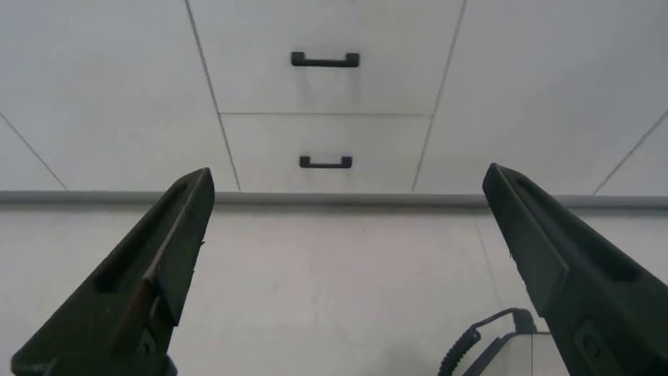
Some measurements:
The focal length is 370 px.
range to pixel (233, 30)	48.8 centimeters
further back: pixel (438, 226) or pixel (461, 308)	pixel (438, 226)
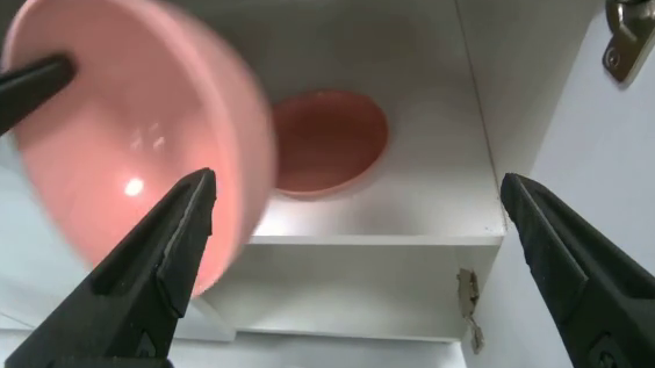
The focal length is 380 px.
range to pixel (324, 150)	41.8 centimeters
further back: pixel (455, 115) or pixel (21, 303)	pixel (21, 303)
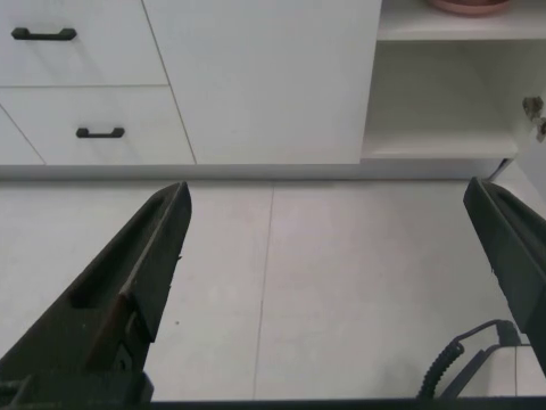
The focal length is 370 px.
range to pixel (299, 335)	69.2 centimeters
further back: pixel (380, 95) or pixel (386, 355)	pixel (380, 95)
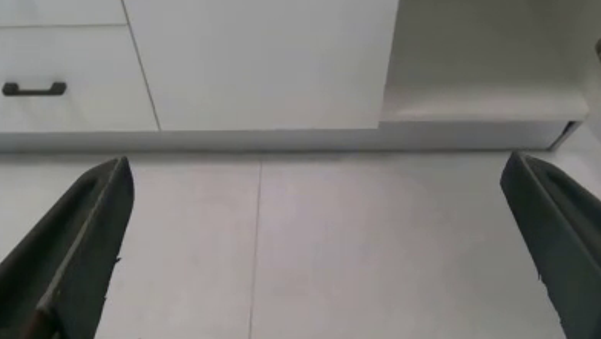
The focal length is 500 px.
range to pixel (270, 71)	76.6 centimeters
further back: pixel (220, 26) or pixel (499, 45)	pixel (499, 45)
